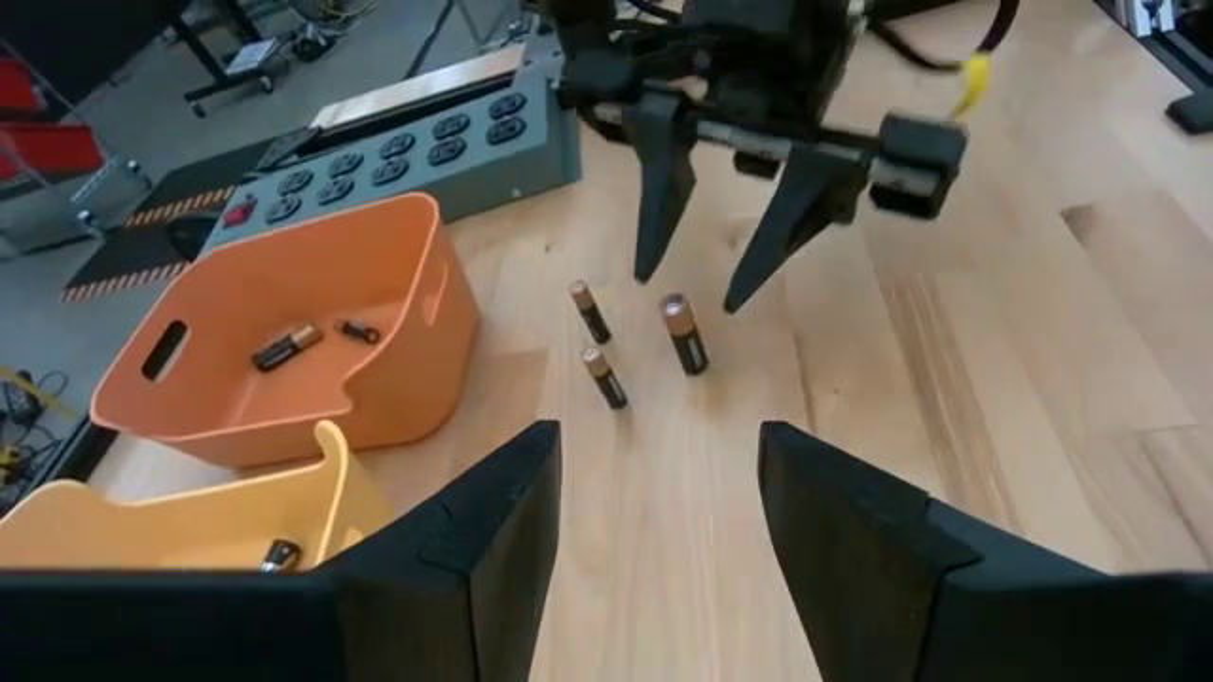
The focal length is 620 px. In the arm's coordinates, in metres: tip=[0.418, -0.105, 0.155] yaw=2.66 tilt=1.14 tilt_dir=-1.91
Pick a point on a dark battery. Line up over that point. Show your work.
Dark battery: at (675, 305)
Going straight down, the gripper lands: below the image
Offset right in the image: about -0.011 m
Offset up in the image: about 0.150 m
Image right, in the arm's axes = (cos(yaw), sin(yaw)) = (cos(2.66), sin(2.66)) = (-0.886, 0.463)
Image up, in the arm's axes = (-sin(yaw), cos(yaw)) = (-0.463, -0.886)
Move = offset right * image right + offset up * image up = -0.011 * (-0.886, 0.463) + 0.150 * (-0.463, -0.886) = (-0.060, -0.138) m
Goal = tip + move = (0.418, -0.105) + (-0.060, -0.138) = (0.358, -0.243) m
Distance to move = sqrt((-0.060)^2 + (-0.138)^2) = 0.150 m
Already lined up (within 0.02 m)? 0.150 >= 0.02, so no
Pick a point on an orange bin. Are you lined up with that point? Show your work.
Orange bin: at (361, 266)
Going straight down, the gripper lands: below the image
Offset right in the image: about -0.220 m
Offset up in the image: about 0.263 m
Image right, in the arm's axes = (cos(yaw), sin(yaw)) = (cos(2.66), sin(2.66)) = (-0.886, 0.463)
Image up, in the arm's axes = (-sin(yaw), cos(yaw)) = (-0.463, -0.886)
Move = offset right * image right + offset up * image up = -0.220 * (-0.886, 0.463) + 0.263 * (-0.463, -0.886) = (0.073, -0.335) m
Goal = tip + move = (0.418, -0.105) + (0.073, -0.335) = (0.491, -0.440) m
Distance to move = sqrt(0.073^2 + (-0.335)^2) = 0.343 m
Lined up (within 0.02 m)? 0.343 >= 0.02, so no
